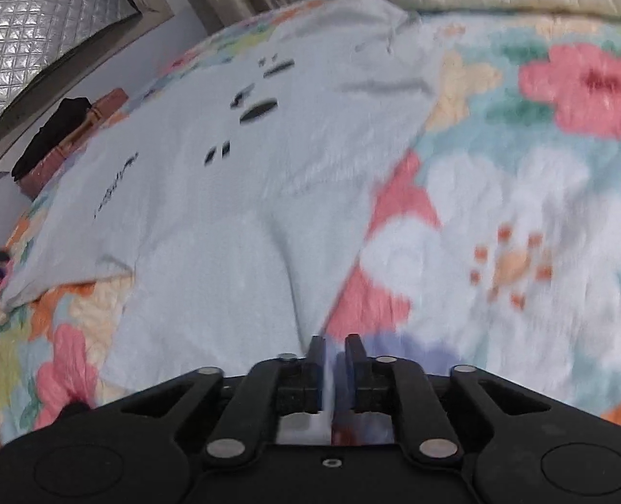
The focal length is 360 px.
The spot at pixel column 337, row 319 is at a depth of 0.192 m.
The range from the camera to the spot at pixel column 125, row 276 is 0.308 m.
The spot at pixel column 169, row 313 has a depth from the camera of 0.241 m.
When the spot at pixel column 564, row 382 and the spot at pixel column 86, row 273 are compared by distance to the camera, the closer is the spot at pixel column 564, row 382.
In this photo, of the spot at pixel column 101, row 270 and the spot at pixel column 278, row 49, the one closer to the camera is the spot at pixel column 101, row 270.
